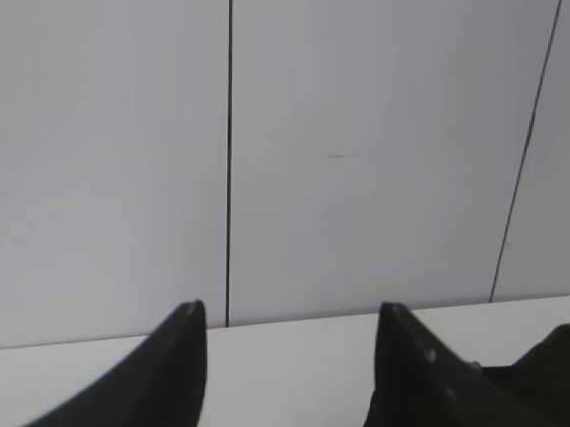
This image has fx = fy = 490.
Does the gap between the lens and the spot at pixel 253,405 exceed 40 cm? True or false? True
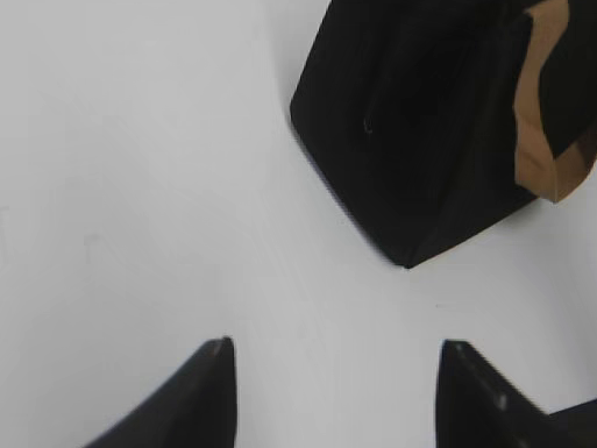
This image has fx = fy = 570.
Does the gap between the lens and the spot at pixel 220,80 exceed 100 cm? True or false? False
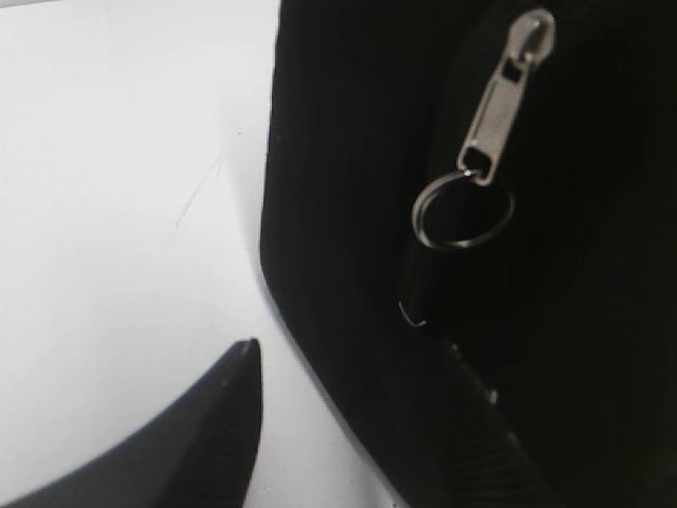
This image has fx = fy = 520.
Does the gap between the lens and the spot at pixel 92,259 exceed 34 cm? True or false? False
